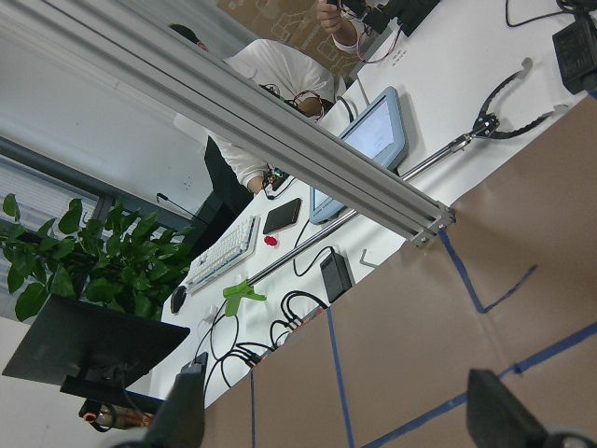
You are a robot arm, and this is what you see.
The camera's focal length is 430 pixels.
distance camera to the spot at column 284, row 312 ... 100.4 cm.
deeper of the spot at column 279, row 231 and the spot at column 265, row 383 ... The spot at column 279, row 231.
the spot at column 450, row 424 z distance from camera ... 50.5 cm.
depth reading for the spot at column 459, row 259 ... 55.7 cm.
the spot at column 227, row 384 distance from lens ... 115.9 cm.
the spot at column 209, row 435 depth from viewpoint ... 111.0 cm.
